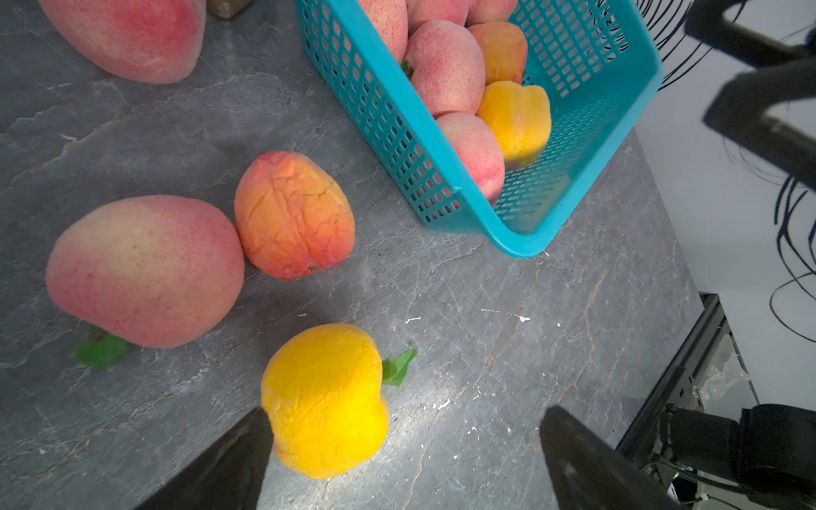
Operator: sideways and vertical correction to aim the gripper at the basket at x=593, y=59?
Robot: 0.229m to the right, 0.134m up
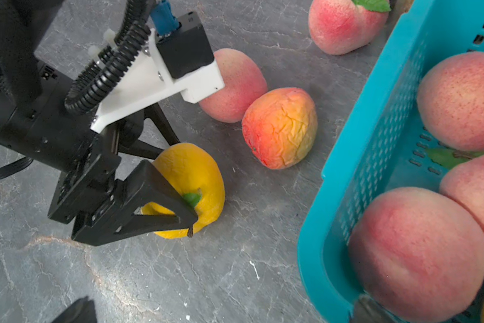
Operator: sideways and vertical correction to aim the gripper at the green leaf at x=370, y=0?
Robot: 0.143m to the right, 0.068m up
